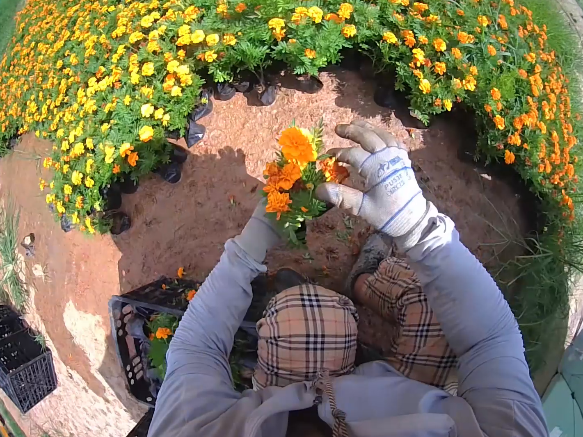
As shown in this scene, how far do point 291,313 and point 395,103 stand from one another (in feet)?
2.31

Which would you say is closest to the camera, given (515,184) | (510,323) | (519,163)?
(510,323)

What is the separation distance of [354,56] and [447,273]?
0.76 metres

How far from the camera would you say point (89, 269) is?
817 mm

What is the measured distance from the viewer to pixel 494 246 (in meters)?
0.71

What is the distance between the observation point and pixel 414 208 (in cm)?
24.2

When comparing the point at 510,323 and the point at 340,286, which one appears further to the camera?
the point at 340,286

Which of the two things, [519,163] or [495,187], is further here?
[495,187]

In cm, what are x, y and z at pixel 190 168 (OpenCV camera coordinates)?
(-33.5, -16.6, 78.4)

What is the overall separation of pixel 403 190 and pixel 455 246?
0.09 metres

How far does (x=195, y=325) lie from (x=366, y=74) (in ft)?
2.69

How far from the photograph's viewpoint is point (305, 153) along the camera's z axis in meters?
0.24

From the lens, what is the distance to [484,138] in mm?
578

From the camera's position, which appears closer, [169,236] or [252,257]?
[252,257]

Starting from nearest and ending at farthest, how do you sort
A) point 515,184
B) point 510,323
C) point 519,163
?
point 510,323 < point 519,163 < point 515,184

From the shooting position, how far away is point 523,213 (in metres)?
0.68

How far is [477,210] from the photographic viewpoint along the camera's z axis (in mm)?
727

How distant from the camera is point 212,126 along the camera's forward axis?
2.524 feet

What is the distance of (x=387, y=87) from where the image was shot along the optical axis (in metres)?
0.67

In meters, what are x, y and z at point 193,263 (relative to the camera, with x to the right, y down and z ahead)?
(-0.320, 0.148, 0.772)

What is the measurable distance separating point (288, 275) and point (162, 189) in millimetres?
516

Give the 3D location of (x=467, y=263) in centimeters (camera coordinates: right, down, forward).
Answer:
(19.9, 5.1, 23.3)

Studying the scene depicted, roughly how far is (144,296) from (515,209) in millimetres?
1325
